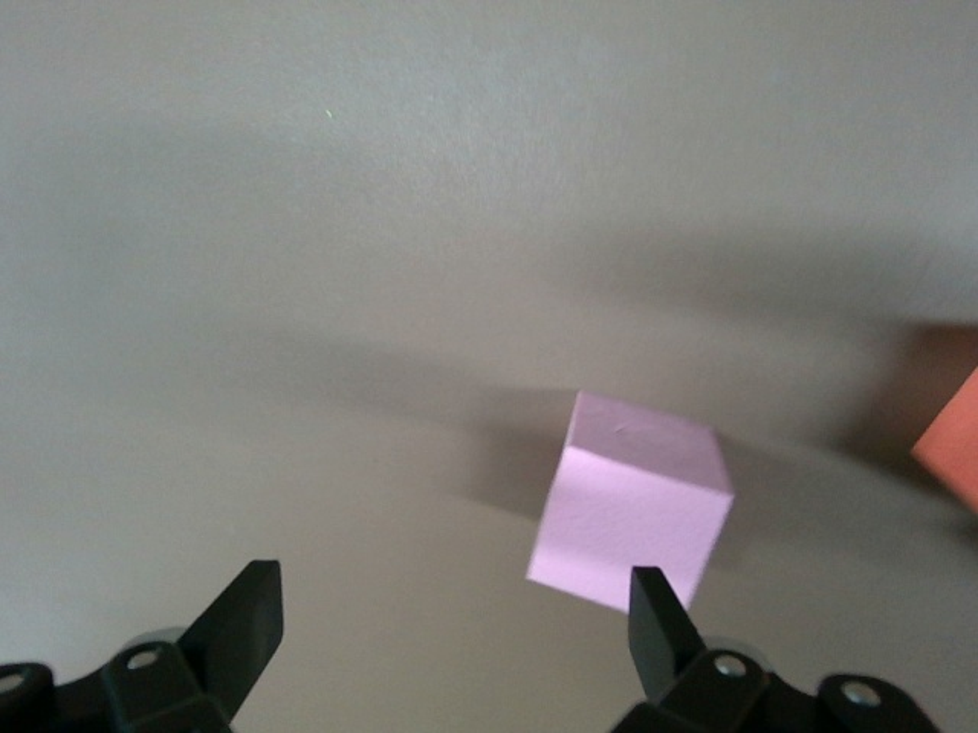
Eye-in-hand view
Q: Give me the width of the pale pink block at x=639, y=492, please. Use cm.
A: roughly 6.1cm
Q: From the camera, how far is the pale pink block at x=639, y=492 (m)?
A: roughly 0.212m
